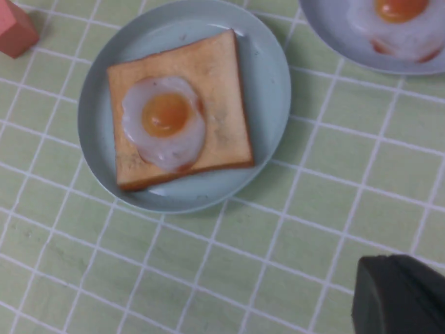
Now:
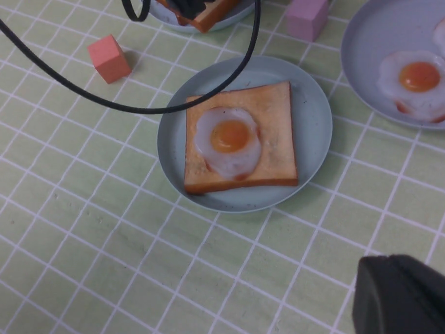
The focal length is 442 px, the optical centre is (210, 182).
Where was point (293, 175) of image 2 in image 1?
[247, 156]
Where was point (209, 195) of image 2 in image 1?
[151, 189]
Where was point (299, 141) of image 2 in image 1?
[251, 107]
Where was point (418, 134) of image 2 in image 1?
[401, 79]
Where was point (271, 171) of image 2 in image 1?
[219, 154]
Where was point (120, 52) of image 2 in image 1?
[19, 18]
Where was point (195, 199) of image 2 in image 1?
[134, 198]
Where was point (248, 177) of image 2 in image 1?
[193, 165]
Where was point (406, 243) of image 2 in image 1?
[391, 223]
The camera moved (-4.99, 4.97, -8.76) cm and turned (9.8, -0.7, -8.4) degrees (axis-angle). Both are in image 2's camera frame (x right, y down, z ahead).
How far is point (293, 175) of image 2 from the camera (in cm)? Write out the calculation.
In image 1: (247, 156)
Lens distortion: small
Without the rotation = (247, 156) rotated by (-9.8, 0.7, 8.4) degrees = (251, 238)
Shift in y = 238 - 175 = 63 px
Pixels from centre = 238 - 182 = 56 px
Depth = (focal length × move down - pixels from centre × move ahead) / shift = (442 × 4.97 - 56 × (-8.76)) / 63 = (2196.74 - (-490.56)) / 63 = 2687.3 / 63 = 42.7 cm
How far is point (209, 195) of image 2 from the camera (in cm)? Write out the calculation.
In image 1: (151, 189)
Lens distortion: small
Without the rotation = (151, 189) rotated by (-9.8, 0.7, 8.4) degrees = (150, 257)
Shift in y = 257 - 195 = 62 px
Pixels from centre = 257 - 182 = 75 px
Depth = (focal length × move down - pixels from centre × move ahead) / shift = (442 × 4.97 - 75 × (-8.76)) / 62 = (2196.74 - (-657)) / 62 = 2853.74 / 62 = 46.0 cm
